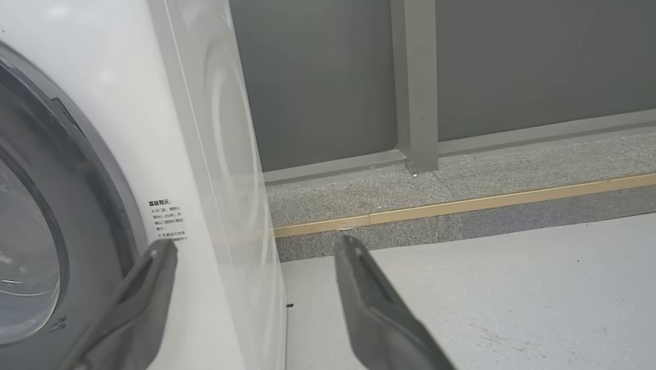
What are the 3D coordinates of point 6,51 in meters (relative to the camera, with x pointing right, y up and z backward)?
(-0.273, 0.116, -0.296)

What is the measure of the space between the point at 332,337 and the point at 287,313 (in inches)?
5.16

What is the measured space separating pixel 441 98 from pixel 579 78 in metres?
0.42

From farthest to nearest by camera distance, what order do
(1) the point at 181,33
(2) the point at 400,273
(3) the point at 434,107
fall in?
(3) the point at 434,107
(2) the point at 400,273
(1) the point at 181,33

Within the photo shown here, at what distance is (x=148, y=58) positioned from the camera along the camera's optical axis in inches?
12.83

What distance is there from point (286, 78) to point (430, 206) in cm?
58.1

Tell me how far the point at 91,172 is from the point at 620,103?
1.58 m

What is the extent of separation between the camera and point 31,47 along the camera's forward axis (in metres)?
0.31

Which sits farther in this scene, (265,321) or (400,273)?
(400,273)

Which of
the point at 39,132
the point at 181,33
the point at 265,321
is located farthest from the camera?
the point at 265,321

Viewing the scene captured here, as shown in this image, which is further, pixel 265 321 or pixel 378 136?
pixel 378 136

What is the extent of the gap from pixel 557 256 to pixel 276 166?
0.83m

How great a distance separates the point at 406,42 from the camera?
1.19 m

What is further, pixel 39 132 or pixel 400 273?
pixel 400 273

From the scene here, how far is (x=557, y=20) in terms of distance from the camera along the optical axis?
129.1 cm

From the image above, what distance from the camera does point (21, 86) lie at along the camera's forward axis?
28.4 cm

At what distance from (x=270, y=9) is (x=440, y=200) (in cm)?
73.7

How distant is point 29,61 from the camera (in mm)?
314

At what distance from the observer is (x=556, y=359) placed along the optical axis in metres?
0.77

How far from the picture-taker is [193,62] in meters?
0.41

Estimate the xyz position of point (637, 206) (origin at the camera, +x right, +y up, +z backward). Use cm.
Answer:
(78.9, -5.6, -115.1)

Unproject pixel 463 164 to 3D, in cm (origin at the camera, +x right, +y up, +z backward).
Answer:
(41.4, 6.3, -133.6)

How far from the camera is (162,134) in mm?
351
